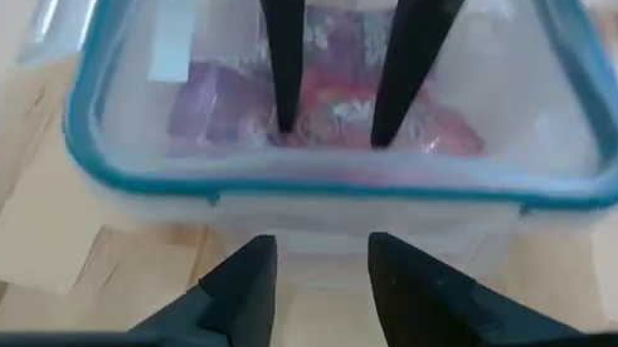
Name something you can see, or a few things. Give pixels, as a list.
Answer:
- candy (350, 111)

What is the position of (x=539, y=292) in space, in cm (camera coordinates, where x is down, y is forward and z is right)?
(5.2, 17.9, 10.0)

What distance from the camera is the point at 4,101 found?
0.644ft

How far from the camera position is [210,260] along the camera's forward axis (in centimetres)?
16.9

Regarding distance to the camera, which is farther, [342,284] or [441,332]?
[342,284]

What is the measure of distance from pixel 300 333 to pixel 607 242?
5.96 inches

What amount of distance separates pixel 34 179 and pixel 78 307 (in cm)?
6.5

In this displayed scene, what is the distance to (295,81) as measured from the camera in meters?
0.134

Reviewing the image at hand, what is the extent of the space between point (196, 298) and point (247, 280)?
10mm

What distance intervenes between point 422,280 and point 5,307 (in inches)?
6.31

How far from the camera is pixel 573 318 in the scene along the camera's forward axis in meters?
0.175

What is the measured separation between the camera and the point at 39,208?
0.562ft

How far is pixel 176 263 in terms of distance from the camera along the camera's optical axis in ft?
0.547

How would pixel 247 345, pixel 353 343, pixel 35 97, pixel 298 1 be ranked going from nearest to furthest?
pixel 247 345 < pixel 298 1 < pixel 353 343 < pixel 35 97

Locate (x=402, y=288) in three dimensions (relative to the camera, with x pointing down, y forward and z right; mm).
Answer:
(24, 84, 19)

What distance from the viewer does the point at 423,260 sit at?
0.283 feet

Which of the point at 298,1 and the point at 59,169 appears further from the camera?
the point at 59,169

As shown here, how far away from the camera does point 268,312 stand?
89 mm
